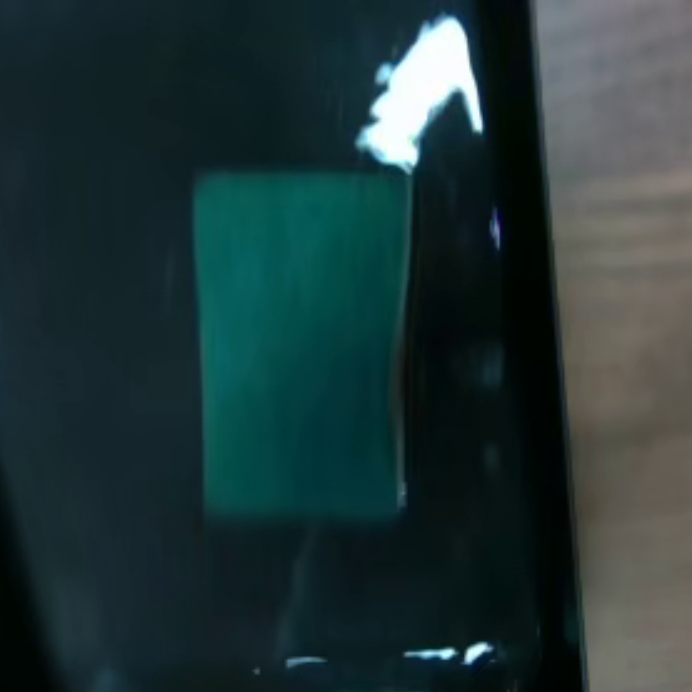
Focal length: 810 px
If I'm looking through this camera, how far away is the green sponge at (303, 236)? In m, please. ~0.208 m
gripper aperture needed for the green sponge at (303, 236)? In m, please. ~0.054 m
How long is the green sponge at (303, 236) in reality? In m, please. ~0.093 m
